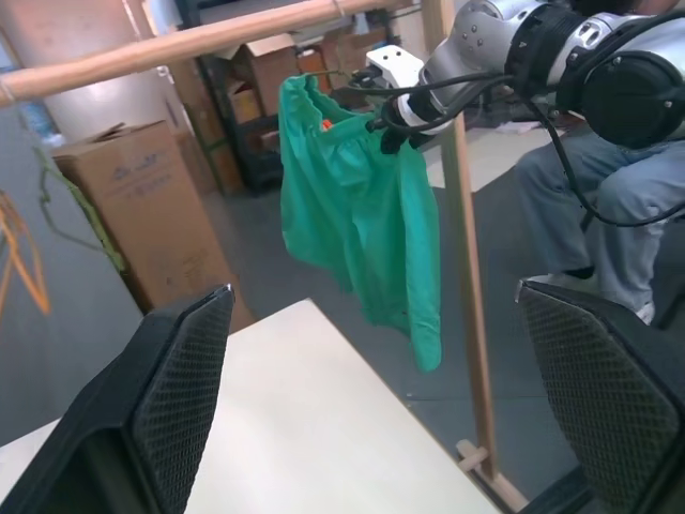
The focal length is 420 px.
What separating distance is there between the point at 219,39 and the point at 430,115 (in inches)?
10.14

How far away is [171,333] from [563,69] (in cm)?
33.2

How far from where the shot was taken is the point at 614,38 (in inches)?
11.00

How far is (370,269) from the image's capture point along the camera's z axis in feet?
1.723

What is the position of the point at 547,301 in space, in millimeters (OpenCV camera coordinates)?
(45, 9, 95)

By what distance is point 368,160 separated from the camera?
18.57 inches

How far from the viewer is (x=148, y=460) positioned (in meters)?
0.062

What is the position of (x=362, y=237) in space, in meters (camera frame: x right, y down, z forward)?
(0.020, -0.027, 0.508)

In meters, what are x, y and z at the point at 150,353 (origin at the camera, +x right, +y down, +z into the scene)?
(-0.032, 0.015, 0.069)

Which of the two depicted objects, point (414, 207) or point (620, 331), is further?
point (414, 207)

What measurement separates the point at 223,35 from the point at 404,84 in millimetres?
218

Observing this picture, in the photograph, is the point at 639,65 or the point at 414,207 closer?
the point at 639,65

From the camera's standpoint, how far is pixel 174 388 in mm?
70

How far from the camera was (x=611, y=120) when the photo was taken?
28.3 centimetres

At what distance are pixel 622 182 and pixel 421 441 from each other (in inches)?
37.81

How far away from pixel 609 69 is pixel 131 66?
41.7 cm

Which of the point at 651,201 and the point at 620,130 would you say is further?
the point at 651,201

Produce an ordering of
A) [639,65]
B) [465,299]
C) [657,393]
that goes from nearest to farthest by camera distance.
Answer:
[657,393], [639,65], [465,299]

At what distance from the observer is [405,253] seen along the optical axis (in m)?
0.511

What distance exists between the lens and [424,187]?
45.2 cm

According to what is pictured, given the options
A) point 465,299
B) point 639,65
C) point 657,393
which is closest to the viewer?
point 657,393

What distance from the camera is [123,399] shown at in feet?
0.200

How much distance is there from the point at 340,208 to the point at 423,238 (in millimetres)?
107
